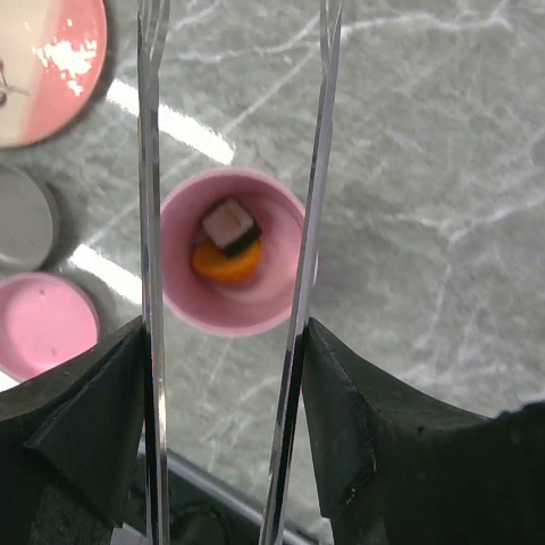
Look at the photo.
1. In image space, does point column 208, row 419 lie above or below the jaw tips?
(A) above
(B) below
(B)
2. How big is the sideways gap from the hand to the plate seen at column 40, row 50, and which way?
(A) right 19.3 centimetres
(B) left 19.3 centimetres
(B)
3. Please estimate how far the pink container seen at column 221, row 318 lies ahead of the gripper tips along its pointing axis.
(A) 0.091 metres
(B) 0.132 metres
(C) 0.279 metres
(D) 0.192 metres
(A)
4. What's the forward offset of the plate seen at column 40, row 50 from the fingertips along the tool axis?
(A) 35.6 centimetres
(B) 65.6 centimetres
(A)
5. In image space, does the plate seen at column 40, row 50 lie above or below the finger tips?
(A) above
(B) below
(A)
